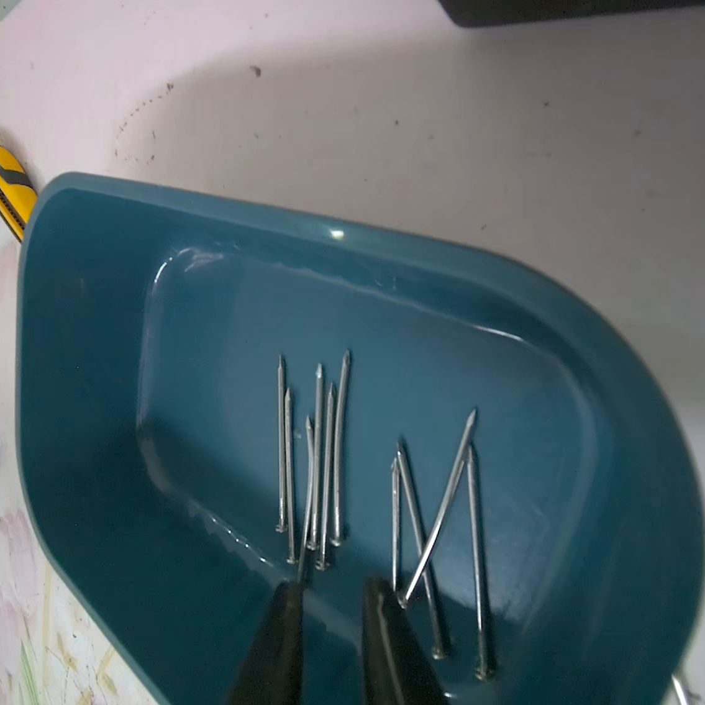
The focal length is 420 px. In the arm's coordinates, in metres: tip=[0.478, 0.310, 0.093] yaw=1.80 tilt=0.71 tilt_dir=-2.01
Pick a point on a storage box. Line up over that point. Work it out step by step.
Storage box: at (86, 386)
Going straight down, the gripper lands at: (434, 507)
Error right in the image ≈ -0.176 m
Error up in the image ≈ 0.032 m
Image right, in the arm's axes = (cos(yaw), sin(yaw)) = (cos(1.80), sin(1.80)) = (-0.227, 0.974)
Image up, in the arm's axes = (-sin(yaw), cos(yaw)) = (-0.974, -0.227)
Move = error right × image right + error up × image up = -0.176 × (-0.227, 0.974) + 0.032 × (-0.974, -0.227) = (0.009, -0.179) m
Target = tip + move = (0.478, 0.310) + (0.009, -0.179) = (0.487, 0.131) m
Length of the move = √(0.009² + (-0.179)²) = 0.179 m
Lined up before the move (within 0.02 m)? 0.179 ≥ 0.02, so no
